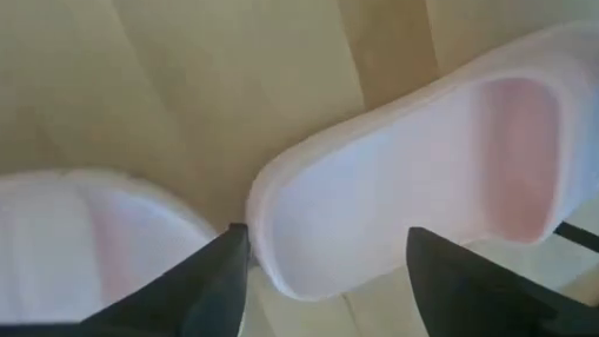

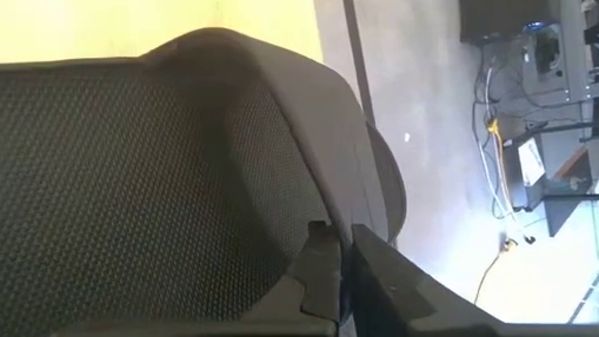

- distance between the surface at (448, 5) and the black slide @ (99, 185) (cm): 277.0
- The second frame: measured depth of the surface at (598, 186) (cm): 332.2
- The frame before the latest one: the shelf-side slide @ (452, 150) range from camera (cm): 21.3
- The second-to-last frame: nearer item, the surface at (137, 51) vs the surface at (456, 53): surface at (137, 51)
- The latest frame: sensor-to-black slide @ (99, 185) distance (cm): 13.1
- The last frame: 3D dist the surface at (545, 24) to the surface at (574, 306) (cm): 292.4
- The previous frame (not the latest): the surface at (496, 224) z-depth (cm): 22.6
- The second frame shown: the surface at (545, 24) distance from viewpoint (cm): 234.1
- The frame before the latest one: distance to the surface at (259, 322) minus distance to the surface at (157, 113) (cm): 4.5
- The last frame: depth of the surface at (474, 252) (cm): 253.3
